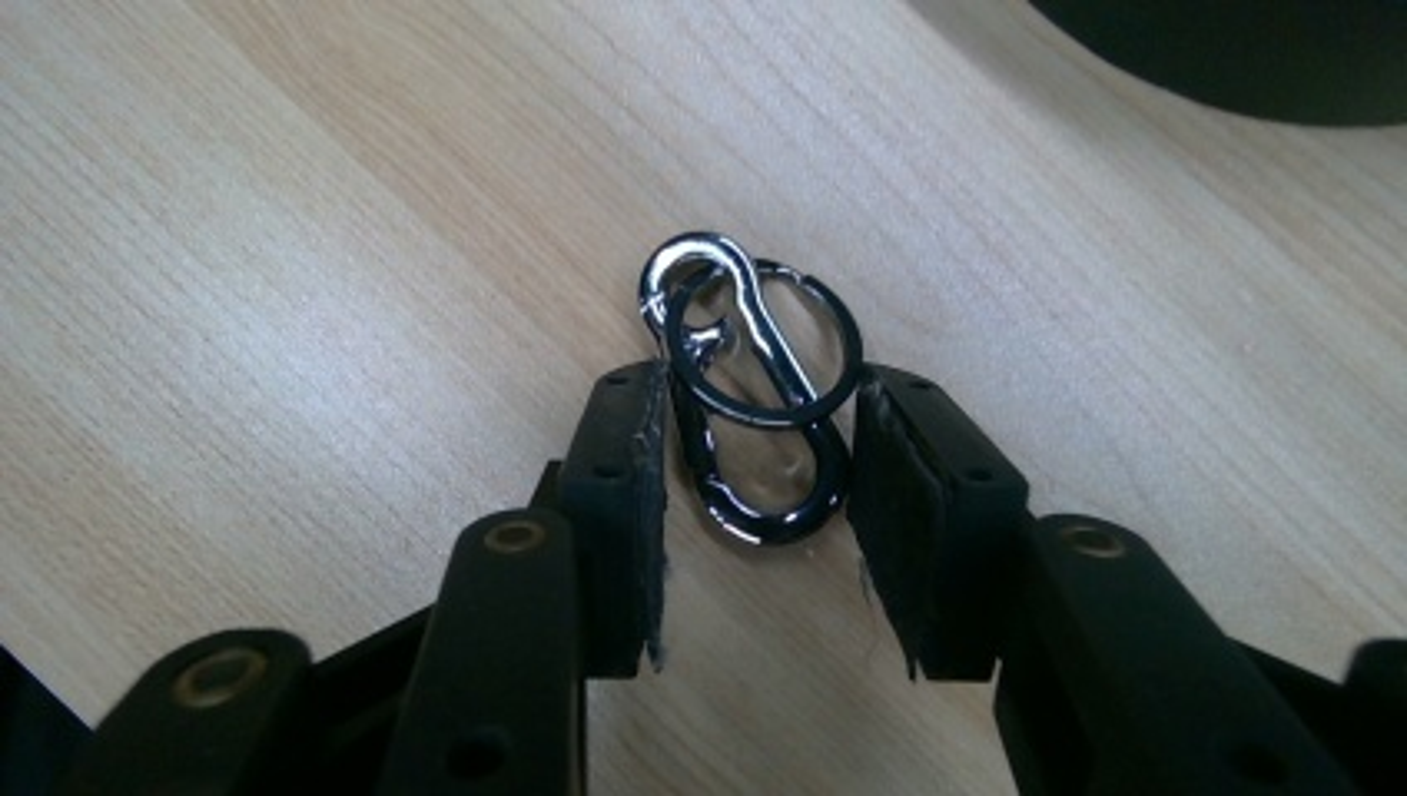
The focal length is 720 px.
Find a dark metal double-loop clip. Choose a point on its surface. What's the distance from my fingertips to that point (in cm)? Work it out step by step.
Where the fingertips would meet: at (759, 439), depth: about 11.2 cm
Dark metal double-loop clip: at (701, 257), depth: about 11.2 cm
Forward = object depth - fingertip depth = 11.2 - 11.2 = 0.0 cm
Right of the fingertips: about -0.9 cm
Down from the fingertips: about -2.8 cm
Distance = sqrt(forward^2 + right^2 + down^2) = sqrt(0.0^2 + (-0.9)^2 + (-2.8)^2) = 2.9 cm
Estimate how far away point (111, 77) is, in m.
0.12
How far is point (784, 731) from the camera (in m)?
0.11
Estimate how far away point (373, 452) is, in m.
0.11
